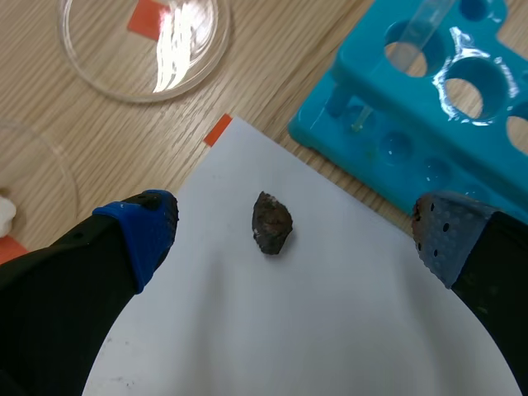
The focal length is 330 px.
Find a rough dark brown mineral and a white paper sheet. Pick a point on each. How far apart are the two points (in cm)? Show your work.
Rough dark brown mineral: pixel (272, 218), depth ≈ 14.1 cm
White paper sheet: pixel (343, 315), depth ≈ 15.6 cm
Offset across the image ≈ 5.9 cm
Depth offset = 15.6 - 14.1 = 1.5 cm
Distance = sqrt(offset across the image^2 + depth offset^2) = sqrt(5.9^2 + 1.5^2) = 6.1 cm
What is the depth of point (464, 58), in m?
0.10
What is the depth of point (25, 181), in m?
0.16
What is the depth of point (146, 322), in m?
0.15
